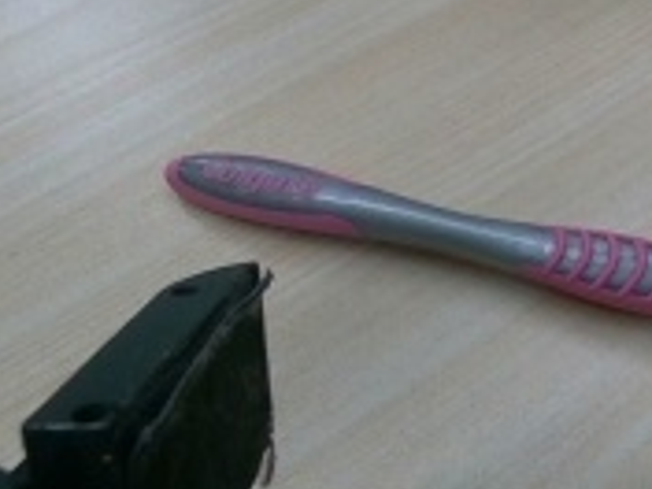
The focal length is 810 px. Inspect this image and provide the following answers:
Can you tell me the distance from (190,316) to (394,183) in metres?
0.088

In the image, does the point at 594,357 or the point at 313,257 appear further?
the point at 313,257

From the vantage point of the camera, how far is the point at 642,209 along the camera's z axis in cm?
15.2

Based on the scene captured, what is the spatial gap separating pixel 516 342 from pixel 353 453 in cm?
3.5

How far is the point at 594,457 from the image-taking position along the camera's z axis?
0.128 meters

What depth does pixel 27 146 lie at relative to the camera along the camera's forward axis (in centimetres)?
20.0

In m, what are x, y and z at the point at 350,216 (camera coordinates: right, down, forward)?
(0.005, -0.005, 0.159)

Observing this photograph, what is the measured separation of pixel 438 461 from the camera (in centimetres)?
13.4

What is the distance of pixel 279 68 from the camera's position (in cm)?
19.7

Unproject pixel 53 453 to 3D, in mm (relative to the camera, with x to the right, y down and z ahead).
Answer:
(-21, 17, 70)

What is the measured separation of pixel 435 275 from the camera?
0.155m

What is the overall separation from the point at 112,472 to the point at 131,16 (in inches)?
6.79

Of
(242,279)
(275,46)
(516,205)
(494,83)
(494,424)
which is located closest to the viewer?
(242,279)

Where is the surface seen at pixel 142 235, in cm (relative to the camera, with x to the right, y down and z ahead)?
(-3.7, -0.2, 17.8)

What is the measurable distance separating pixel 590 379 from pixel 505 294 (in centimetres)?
2.3

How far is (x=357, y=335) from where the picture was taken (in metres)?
0.152

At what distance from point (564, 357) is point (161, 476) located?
0.281 feet

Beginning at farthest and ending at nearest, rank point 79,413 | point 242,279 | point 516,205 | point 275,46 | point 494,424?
point 275,46 → point 516,205 → point 494,424 → point 242,279 → point 79,413

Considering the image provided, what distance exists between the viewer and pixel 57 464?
0.231 feet

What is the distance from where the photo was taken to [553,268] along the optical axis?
0.140 meters

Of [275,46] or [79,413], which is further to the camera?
[275,46]

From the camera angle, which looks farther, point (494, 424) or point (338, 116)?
point (338, 116)
